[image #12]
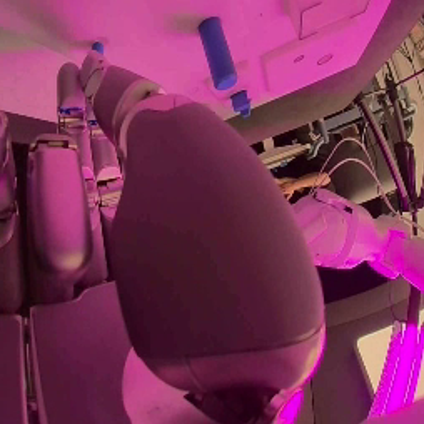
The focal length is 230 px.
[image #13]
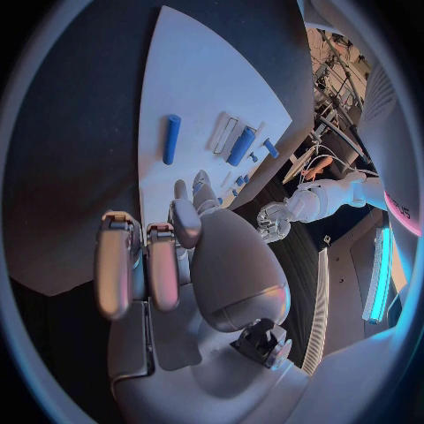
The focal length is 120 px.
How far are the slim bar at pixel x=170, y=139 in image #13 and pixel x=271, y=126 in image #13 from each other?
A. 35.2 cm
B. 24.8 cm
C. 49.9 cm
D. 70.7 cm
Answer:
B.
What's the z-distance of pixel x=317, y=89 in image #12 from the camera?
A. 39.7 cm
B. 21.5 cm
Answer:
A.
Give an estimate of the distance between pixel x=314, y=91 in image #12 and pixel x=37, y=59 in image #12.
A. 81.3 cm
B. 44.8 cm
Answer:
B.
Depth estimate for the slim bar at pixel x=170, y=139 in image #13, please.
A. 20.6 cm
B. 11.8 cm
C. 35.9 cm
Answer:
B.
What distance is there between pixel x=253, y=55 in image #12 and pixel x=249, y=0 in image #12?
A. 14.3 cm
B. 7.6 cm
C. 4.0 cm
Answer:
B.
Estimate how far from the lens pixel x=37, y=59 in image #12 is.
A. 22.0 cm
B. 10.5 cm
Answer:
B.
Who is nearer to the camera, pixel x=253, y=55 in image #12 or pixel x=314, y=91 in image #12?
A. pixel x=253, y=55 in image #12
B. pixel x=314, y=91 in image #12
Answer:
A.
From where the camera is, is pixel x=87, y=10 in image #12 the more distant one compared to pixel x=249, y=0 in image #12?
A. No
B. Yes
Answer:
A.
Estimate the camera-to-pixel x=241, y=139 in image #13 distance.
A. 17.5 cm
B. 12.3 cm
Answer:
A.
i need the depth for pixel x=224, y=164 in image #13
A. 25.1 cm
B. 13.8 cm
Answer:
A.
